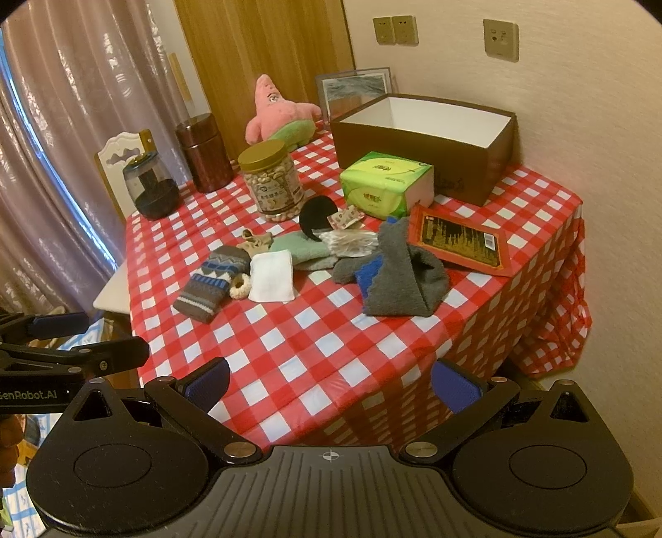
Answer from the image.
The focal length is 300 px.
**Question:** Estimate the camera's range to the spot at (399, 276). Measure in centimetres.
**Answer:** I'd say 37.4 centimetres.

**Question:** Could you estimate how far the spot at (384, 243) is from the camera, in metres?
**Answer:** Looks like 0.385 metres.

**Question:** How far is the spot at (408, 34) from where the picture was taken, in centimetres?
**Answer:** Maybe 60.2 centimetres.

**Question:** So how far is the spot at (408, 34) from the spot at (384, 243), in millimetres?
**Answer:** Roughly 669 millimetres.

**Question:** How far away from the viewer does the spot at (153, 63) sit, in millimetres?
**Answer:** Looks like 1097 millimetres.

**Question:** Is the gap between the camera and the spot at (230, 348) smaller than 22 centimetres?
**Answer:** no

